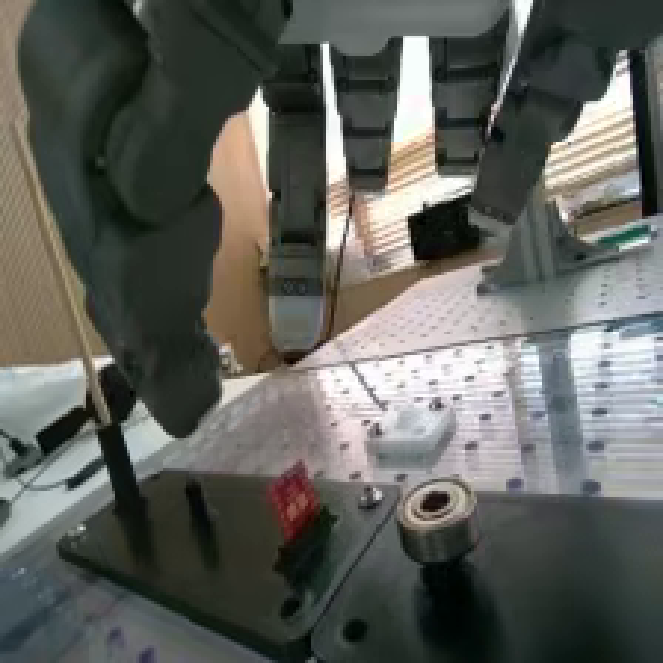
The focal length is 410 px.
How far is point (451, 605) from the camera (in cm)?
10.7
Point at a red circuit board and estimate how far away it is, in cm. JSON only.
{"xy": [294, 501], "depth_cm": 15.2}
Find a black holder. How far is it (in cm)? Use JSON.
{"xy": [306, 549], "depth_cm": 14.7}
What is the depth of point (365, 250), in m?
3.210
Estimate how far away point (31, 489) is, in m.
0.650
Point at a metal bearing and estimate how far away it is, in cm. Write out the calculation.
Position in the image: (436, 519)
Endpoints: (398, 522), (472, 522)
Apparent size = 472 - 398 = 74 px
Actual size: about 2.0 cm
Depth = focal length * actual size / apparent size = 410 * 2.0 / 74 = 11.1 cm
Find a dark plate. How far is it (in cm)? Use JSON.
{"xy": [176, 581], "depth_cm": 15.9}
